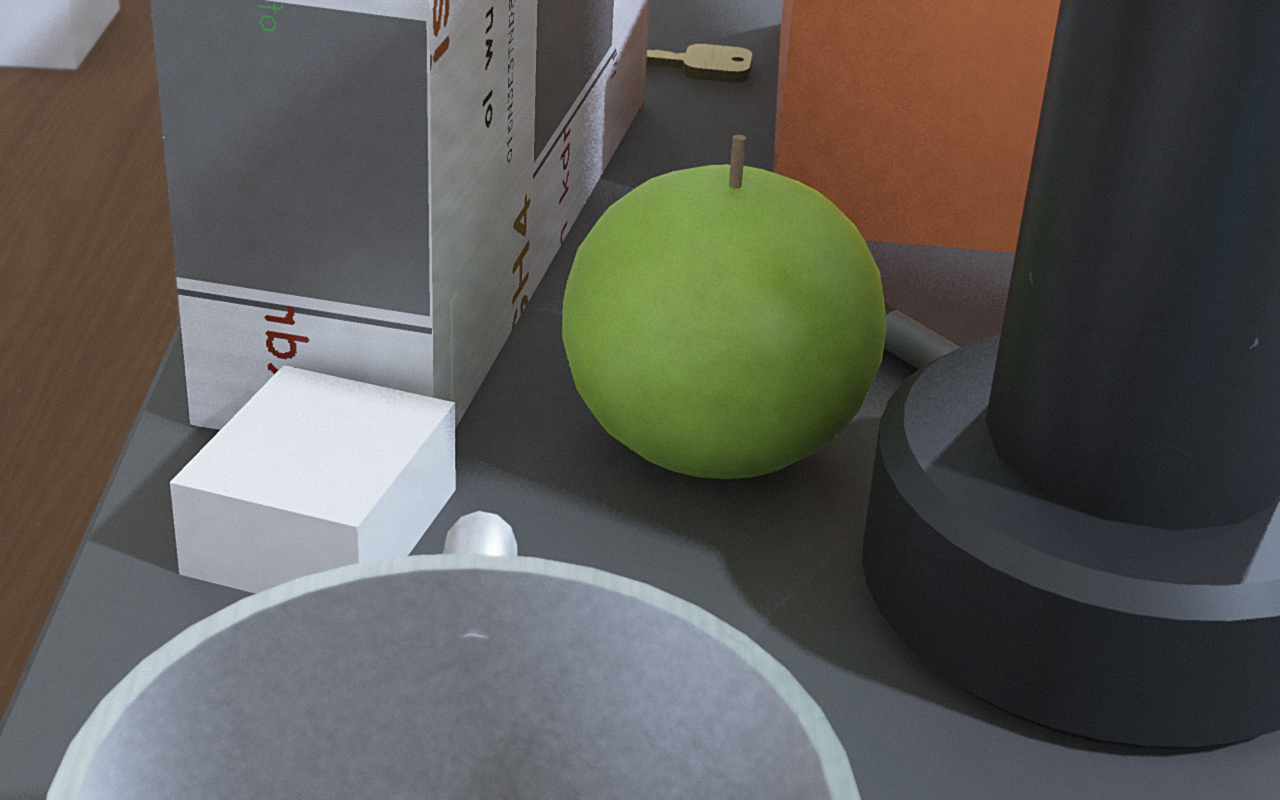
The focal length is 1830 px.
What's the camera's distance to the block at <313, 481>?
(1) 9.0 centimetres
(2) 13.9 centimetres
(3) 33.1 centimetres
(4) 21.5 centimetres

3

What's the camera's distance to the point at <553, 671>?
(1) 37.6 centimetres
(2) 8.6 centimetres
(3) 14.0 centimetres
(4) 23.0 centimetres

4

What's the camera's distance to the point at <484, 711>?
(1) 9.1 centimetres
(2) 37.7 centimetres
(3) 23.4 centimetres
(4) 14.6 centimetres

3

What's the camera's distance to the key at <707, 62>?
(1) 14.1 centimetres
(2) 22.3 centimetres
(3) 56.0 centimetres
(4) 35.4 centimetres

3

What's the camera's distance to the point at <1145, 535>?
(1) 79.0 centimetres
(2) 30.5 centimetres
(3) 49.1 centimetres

2

